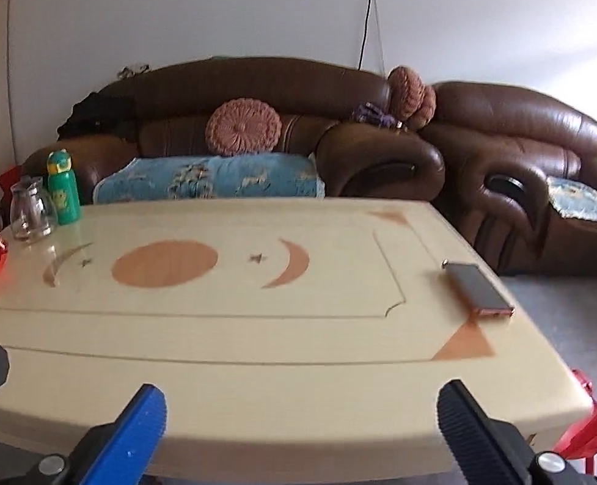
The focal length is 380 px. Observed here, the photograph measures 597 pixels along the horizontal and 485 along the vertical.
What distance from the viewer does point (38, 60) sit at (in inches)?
77.25

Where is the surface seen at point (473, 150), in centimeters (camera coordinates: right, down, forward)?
(72.4, -40.1, 142.0)

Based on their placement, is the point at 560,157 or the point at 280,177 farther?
the point at 560,157

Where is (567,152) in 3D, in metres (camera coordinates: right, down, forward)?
(1.654, -0.616, 1.853)

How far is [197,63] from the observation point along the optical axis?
1.898 m

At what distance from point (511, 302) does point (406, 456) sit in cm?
35.1

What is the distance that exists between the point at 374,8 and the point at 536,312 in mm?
1834

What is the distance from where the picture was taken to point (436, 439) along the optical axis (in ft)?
1.133

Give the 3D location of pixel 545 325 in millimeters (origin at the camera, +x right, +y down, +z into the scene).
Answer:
(987, 305, 1241)

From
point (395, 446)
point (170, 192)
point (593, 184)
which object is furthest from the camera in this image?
point (593, 184)

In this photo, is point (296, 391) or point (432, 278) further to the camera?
point (432, 278)

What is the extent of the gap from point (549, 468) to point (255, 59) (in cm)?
212.9

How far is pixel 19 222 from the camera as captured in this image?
786mm

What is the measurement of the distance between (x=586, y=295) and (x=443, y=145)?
3.409 ft

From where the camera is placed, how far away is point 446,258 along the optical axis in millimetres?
725

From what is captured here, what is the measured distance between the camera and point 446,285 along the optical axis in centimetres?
62.6

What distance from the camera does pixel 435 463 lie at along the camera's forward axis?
36.0 centimetres

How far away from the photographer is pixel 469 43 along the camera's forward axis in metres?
1.912

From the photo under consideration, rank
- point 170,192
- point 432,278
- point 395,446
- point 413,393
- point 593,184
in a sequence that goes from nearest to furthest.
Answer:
point 395,446 < point 413,393 < point 432,278 < point 170,192 < point 593,184

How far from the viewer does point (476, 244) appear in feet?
5.062

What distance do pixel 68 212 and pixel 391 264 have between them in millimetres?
834

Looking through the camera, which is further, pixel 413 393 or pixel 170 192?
pixel 170 192

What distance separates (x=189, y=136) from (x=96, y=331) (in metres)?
1.534
